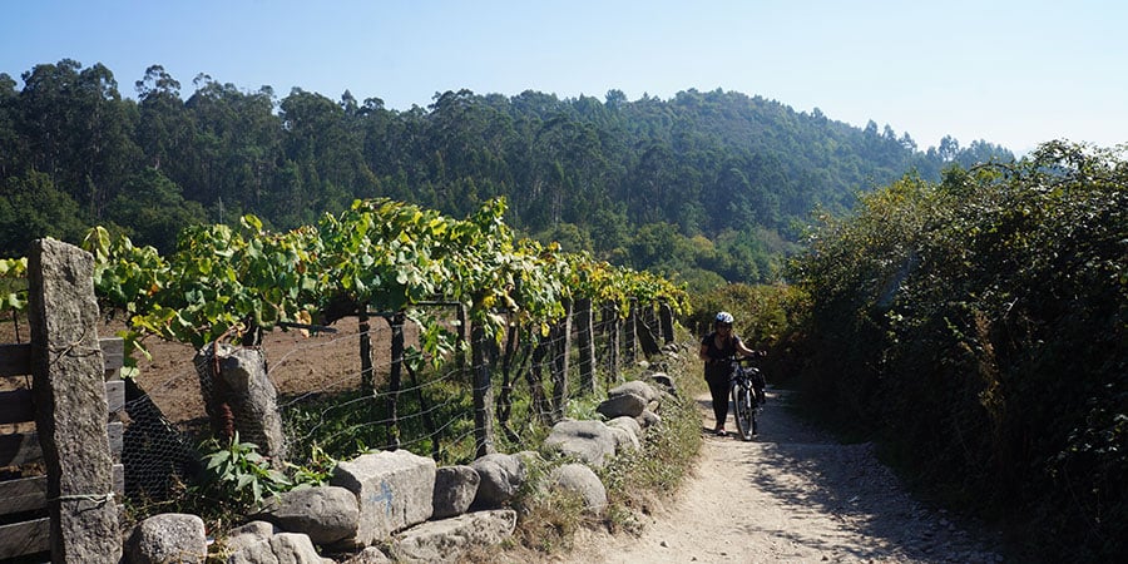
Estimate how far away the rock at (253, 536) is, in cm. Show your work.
Endpoints: (224, 544), (273, 526)
Actual size ≈ 24.5 cm
Size in pixels = √((273 - 224)² + (544 - 526)²) = 52 px
Focal length ≈ 860 px
Depth = focal length · actual size / size in pixels = 860 · 24.5 / 52 = 405.2 cm
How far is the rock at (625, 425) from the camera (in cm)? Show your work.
Endpoints: (608, 420), (641, 438)
Actual size ≈ 37.2 cm
Size in pixels = √((641 - 608)² + (438 - 420)²) = 38 px
Depth = focal length · actual size / size in pixels = 860 · 37.2 / 38 = 841.9 cm
